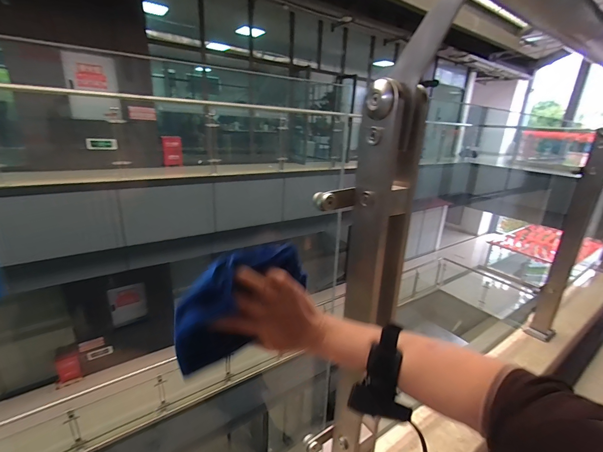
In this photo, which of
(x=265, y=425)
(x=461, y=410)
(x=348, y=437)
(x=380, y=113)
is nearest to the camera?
(x=461, y=410)

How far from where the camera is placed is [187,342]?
329 mm

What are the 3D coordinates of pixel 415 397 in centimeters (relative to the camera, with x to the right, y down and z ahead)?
(12.9, 19.4, 33.5)

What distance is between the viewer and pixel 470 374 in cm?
31.0

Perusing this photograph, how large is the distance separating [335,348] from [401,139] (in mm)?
281

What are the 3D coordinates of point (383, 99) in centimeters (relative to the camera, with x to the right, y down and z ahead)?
(10.2, -15.9, 37.2)

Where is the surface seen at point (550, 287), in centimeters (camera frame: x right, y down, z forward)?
(104.0, 25.7, 123.7)

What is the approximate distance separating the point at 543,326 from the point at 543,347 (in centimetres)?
8.9

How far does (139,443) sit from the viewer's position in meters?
0.906

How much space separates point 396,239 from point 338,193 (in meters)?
0.123

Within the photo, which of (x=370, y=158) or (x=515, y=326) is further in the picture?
(x=515, y=326)

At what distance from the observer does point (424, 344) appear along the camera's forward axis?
1.101 feet

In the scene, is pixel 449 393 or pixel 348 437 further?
pixel 348 437

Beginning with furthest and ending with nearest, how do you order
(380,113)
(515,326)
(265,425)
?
(515,326)
(265,425)
(380,113)

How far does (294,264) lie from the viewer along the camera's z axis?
0.402 meters

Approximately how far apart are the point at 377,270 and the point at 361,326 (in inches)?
3.99

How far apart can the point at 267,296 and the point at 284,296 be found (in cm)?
2.1

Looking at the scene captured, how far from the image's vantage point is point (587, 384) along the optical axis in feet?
4.422

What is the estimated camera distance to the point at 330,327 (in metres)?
0.375

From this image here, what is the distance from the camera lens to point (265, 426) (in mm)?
861

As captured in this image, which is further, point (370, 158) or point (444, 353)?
point (370, 158)

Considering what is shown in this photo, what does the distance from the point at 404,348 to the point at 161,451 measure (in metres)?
0.995

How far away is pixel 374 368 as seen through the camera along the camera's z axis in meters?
0.350
